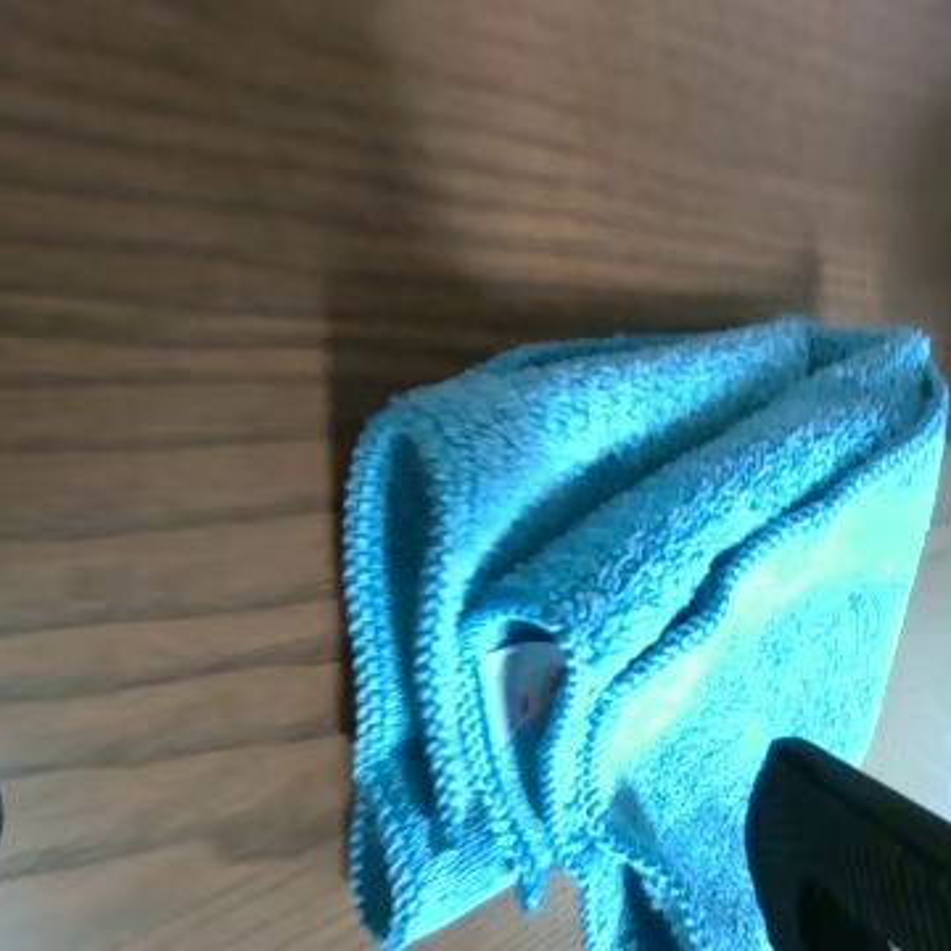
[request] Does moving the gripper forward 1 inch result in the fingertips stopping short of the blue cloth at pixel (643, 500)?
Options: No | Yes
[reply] Yes
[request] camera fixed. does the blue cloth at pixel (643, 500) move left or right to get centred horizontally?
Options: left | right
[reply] left
